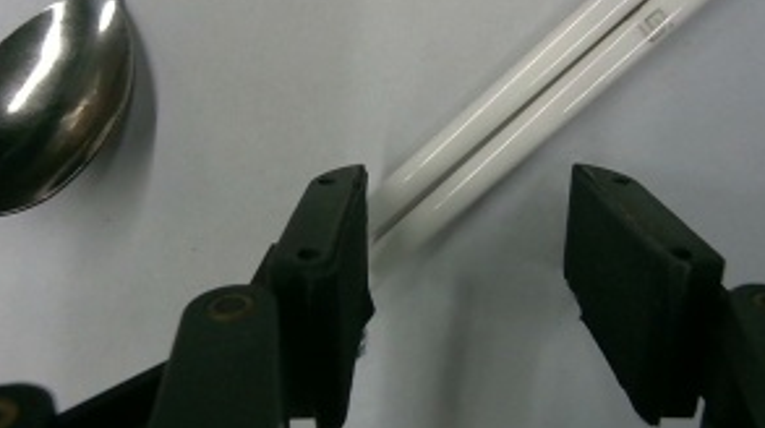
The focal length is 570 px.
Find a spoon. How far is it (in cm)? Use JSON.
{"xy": [37, 105], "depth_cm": 10.8}
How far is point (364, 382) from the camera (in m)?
0.121
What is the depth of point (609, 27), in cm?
11.0
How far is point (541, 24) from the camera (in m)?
0.112
